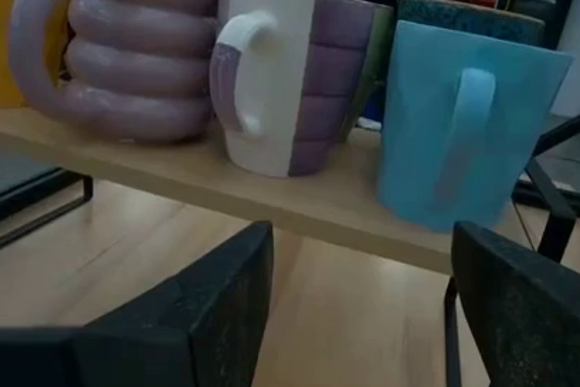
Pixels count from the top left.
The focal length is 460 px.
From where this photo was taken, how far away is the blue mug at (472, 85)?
18.7 centimeters
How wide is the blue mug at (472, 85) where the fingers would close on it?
7.5 centimeters
